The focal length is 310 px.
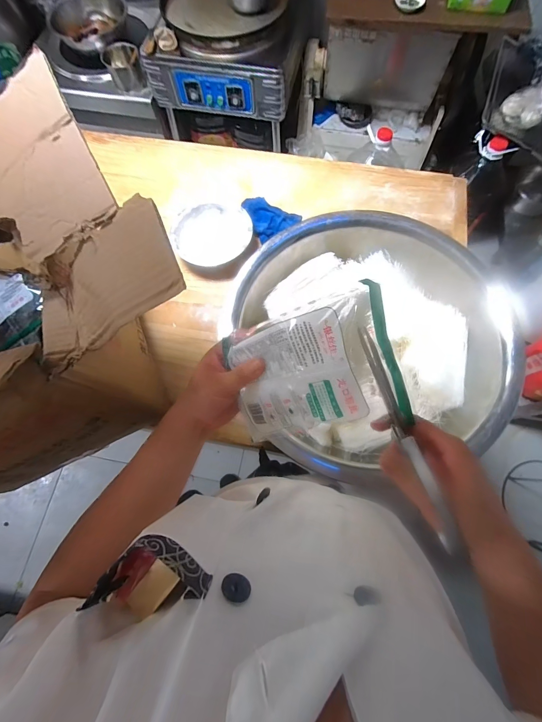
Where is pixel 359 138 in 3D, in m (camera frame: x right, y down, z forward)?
(0.462, -1.159, 1.611)

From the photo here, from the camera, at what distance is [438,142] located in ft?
5.18

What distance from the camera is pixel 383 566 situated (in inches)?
11.08

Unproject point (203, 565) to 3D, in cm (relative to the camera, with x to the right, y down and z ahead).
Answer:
(-4.8, 14.9, 22.8)

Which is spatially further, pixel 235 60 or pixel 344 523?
pixel 235 60

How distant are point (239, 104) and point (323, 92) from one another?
416 mm

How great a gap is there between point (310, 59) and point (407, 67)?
1.485 feet

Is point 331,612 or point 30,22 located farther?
point 30,22

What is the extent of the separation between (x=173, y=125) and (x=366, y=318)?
5.871 ft

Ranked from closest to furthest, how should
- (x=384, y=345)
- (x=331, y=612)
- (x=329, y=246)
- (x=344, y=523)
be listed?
(x=331, y=612), (x=384, y=345), (x=344, y=523), (x=329, y=246)

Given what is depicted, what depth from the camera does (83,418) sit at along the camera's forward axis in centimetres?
44.0

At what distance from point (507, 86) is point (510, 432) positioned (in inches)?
61.06

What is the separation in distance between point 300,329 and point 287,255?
15.52 inches

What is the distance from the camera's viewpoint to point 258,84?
4.195 feet

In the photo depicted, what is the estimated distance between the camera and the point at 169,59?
1.28 metres

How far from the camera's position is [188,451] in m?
0.38

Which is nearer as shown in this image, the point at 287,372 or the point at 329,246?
the point at 287,372

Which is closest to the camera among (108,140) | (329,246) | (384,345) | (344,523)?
(384,345)

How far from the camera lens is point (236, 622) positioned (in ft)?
0.65

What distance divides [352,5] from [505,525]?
1646 millimetres

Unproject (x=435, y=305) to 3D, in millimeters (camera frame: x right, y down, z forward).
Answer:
(353, -119, 653)

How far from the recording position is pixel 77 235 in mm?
328

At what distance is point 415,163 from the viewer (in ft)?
5.28
